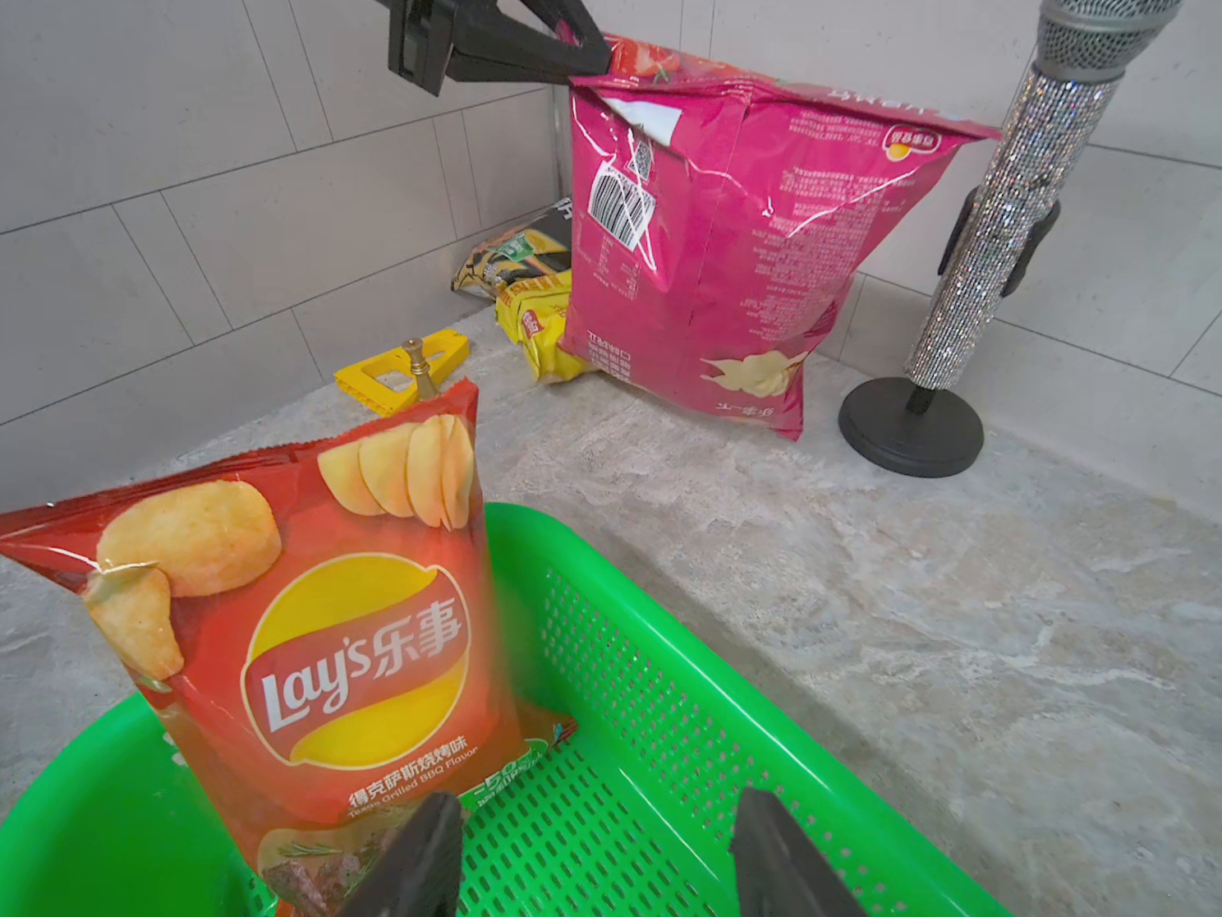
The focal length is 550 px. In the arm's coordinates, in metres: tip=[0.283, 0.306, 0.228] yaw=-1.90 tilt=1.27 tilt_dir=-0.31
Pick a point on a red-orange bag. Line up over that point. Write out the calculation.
Red-orange bag: pixel (279, 578)
Spot straight below the gripper: below the image
Error right in the image: about -0.120 m
Error up in the image: about 0.090 m
Image right, in the arm's axes = (cos(yaw), sin(yaw)) = (cos(-1.90), sin(-1.90)) = (-0.323, -0.946)
Image up, in the arm's axes = (-sin(yaw), cos(yaw)) = (0.946, -0.323)
Move = error right * image right + error up * image up = -0.120 * (-0.323, -0.946) + 0.090 * (0.946, -0.323) = (0.124, 0.084) m
Target = tip + move = (0.283, 0.306) + (0.124, 0.084) = (0.407, 0.390) m
Length of the move = sqrt(0.124^2 + 0.084^2) = 0.150 m
Lined up to begin with (within 0.02 m)? 0.150 >= 0.02, so no
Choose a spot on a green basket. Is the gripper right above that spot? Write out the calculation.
Green basket: pixel (115, 875)
Spot straight below the gripper: below the image
Error right in the image: about -0.212 m
Error up in the image: about 0.029 m
Image right, in the arm's axes = (cos(yaw), sin(yaw)) = (cos(-1.90), sin(-1.90)) = (-0.323, -0.946)
Image up, in the arm's axes = (-sin(yaw), cos(yaw)) = (0.946, -0.323)
Move = error right * image right + error up * image up = -0.212 * (-0.323, -0.946) + 0.029 * (0.946, -0.323) = (0.096, 0.191) m
Target = tip + move = (0.283, 0.306) + (0.096, 0.191) = (0.379, 0.497) m
Length of the move = sqrt(0.096^2 + 0.191^2) = 0.214 m
Lined up (within 0.02 m)? 0.214 >= 0.02, so no
